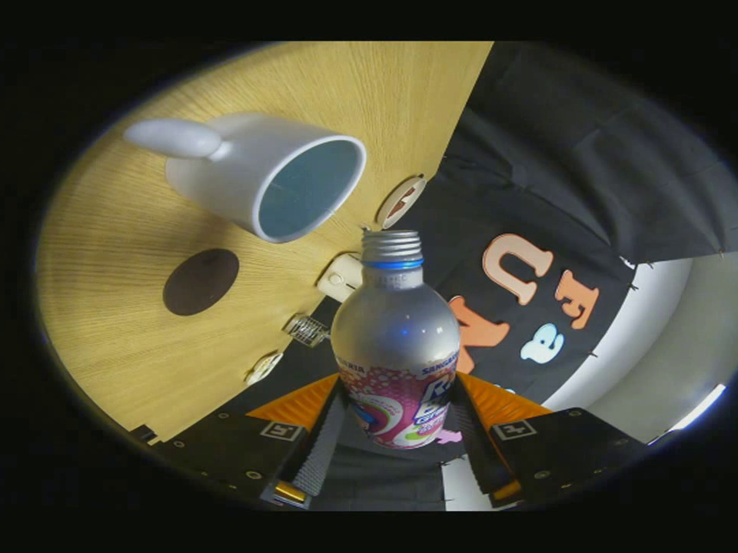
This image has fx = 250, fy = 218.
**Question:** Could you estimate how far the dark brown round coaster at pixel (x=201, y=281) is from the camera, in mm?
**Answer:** about 230 millimetres

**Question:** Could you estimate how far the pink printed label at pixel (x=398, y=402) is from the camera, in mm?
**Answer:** about 109 millimetres

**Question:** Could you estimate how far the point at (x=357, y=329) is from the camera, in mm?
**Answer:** about 107 millimetres

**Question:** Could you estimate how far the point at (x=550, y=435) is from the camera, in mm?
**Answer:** about 50 millimetres

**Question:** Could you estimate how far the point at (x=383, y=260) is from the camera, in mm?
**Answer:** about 106 millimetres

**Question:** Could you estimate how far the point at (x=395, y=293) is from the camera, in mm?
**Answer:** about 109 millimetres

